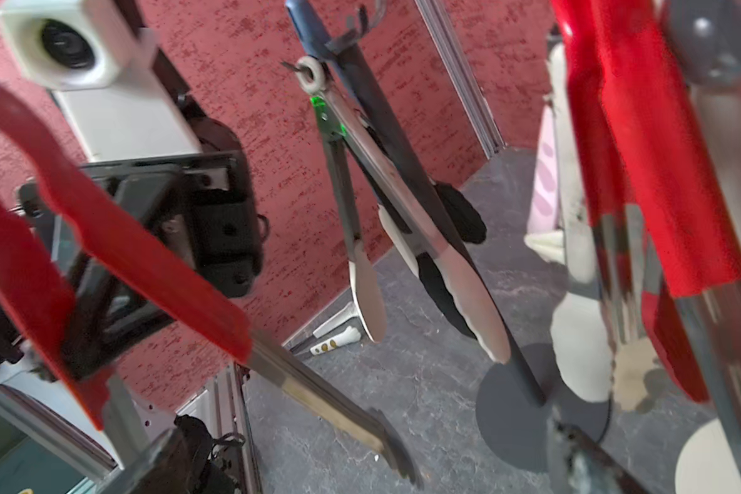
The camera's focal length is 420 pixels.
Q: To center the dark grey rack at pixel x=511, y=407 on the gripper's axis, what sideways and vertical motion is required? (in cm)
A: The gripper should go 16.2 centimetres right and 30.0 centimetres down.
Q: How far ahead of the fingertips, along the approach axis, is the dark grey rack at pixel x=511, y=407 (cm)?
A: Around 27.1 centimetres to go.
